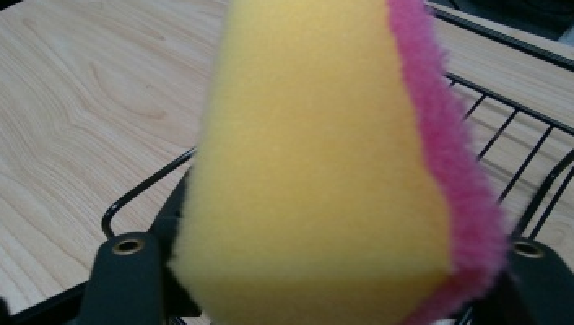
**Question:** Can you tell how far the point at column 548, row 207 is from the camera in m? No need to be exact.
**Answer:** 0.19 m

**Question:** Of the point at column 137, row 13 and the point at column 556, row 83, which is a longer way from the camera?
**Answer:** The point at column 137, row 13

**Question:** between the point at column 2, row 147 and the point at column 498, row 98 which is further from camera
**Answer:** The point at column 2, row 147

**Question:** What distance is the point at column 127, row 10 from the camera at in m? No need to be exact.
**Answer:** 0.34 m

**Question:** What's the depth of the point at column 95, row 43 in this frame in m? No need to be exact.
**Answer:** 0.31 m

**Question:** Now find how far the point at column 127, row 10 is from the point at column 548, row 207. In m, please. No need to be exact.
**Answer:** 0.37 m

